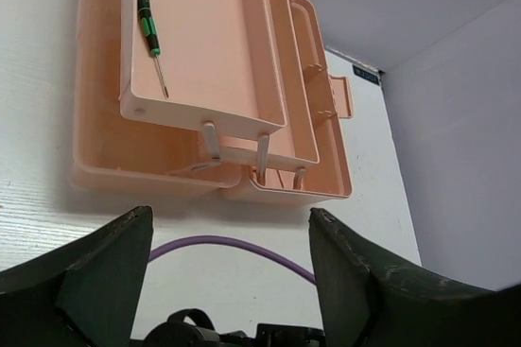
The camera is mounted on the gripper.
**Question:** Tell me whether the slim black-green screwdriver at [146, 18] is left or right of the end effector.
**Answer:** left

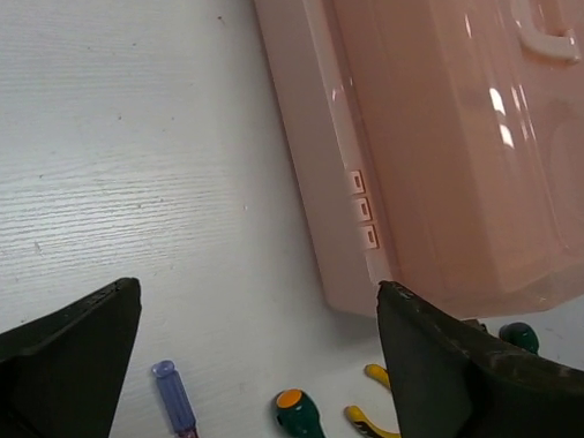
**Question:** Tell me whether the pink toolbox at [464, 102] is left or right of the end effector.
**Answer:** right

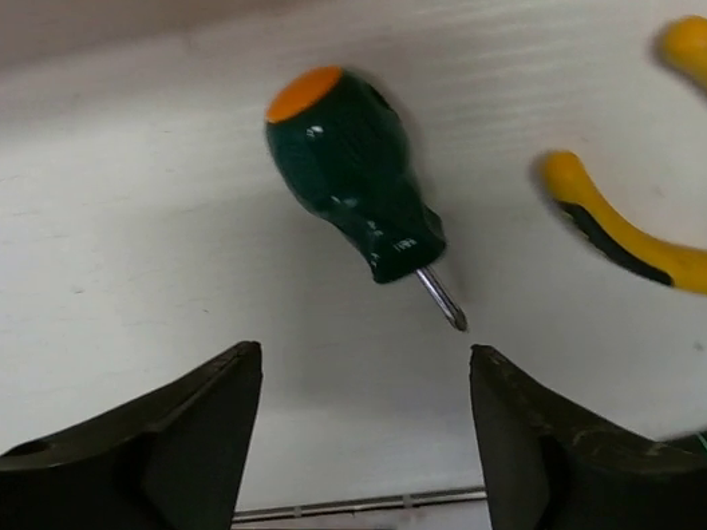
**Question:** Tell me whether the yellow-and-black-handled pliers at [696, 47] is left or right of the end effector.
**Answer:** right

